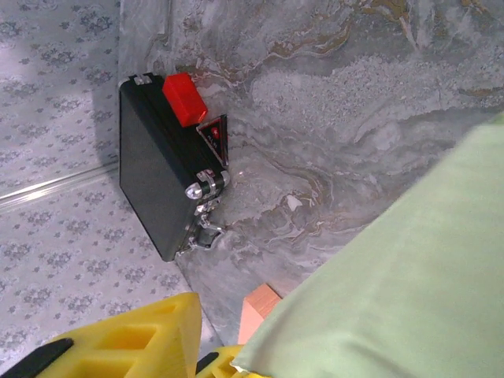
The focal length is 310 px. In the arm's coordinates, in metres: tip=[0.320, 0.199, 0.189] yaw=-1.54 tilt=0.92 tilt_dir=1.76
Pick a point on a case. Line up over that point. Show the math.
Case: pixel (174, 177)
Where the gripper would land: (481, 149)
Error right in the image ≈ -0.284 m
Error up in the image ≈ -0.115 m
Image right, in the arm's axes = (cos(yaw), sin(yaw)) = (cos(-1.54), sin(-1.54)) = (0.031, -1.000)
Image up, in the arm's axes = (-sin(yaw), cos(yaw)) = (1.000, 0.031)
Move = error right × image right + error up × image up = -0.284 × (0.031, -1.000) + (-0.115) × (1.000, 0.031) = (-0.124, 0.280) m
Goal = tip + move = (0.320, 0.199) + (-0.124, 0.280) = (0.196, 0.479) m
Length of the move = √((-0.124)² + 0.280²) = 0.306 m
Lined up to begin with (within 0.02 m)? 0.306 ≥ 0.02, so no
